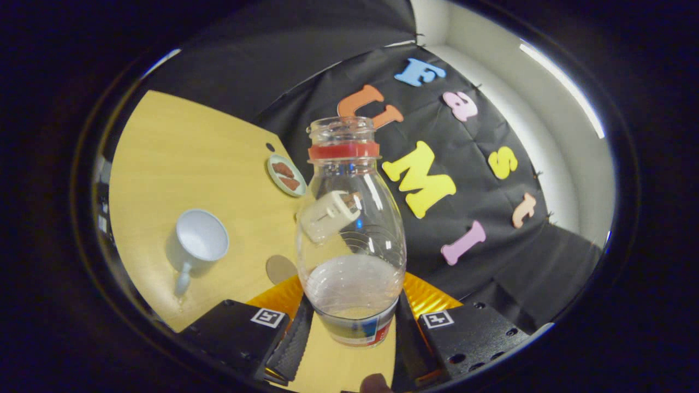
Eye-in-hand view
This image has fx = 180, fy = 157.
Of the surface at x=369, y=307 and the surface at x=372, y=76, the one sitting further away is the surface at x=372, y=76.
distance from the surface at x=365, y=185 to the surface at x=372, y=76 is roughly 121.8cm
Of the surface at x=484, y=203 and the surface at x=212, y=273, the lower depth value goes to the surface at x=212, y=273.
From the viewpoint, the surface at x=282, y=255 is farther than the surface at x=365, y=185 by approximately 31.8cm.
The image puts the surface at x=403, y=292 at a depth of 10.3cm.
